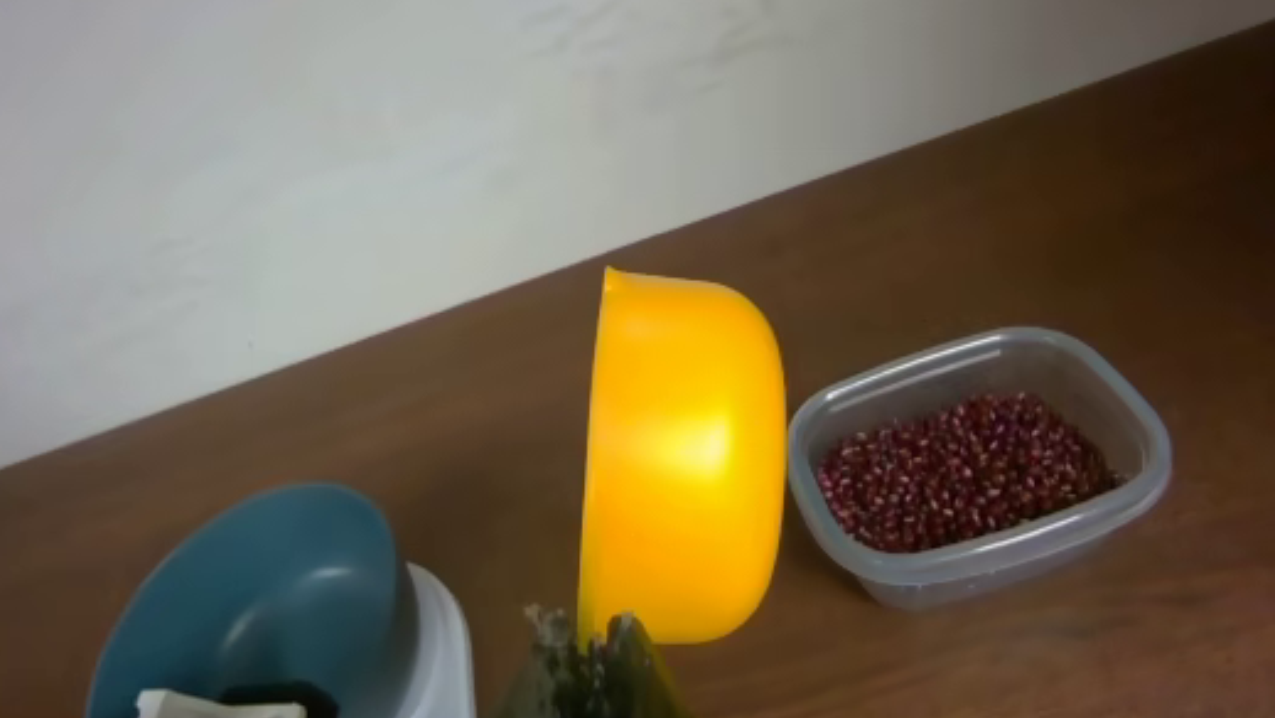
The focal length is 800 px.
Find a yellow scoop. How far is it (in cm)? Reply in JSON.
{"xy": [686, 463], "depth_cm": 10.8}
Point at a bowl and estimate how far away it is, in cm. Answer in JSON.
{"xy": [1018, 360], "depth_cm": 41.4}
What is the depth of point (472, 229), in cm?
66.0
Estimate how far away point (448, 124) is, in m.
0.599
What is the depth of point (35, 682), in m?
0.541
